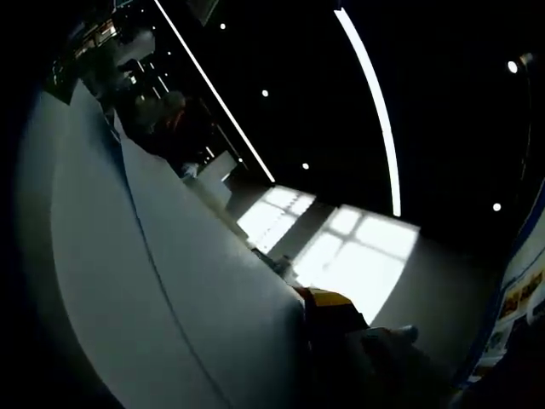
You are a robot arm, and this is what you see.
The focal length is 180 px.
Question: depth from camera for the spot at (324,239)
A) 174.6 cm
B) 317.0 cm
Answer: B)

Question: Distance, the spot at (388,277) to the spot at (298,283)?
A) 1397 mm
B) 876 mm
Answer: A)

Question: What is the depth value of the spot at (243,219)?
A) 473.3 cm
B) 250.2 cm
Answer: A)

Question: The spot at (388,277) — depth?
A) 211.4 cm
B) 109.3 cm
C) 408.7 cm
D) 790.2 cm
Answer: A)

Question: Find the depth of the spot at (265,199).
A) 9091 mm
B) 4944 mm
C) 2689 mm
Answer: B)

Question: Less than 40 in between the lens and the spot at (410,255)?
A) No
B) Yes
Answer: A)

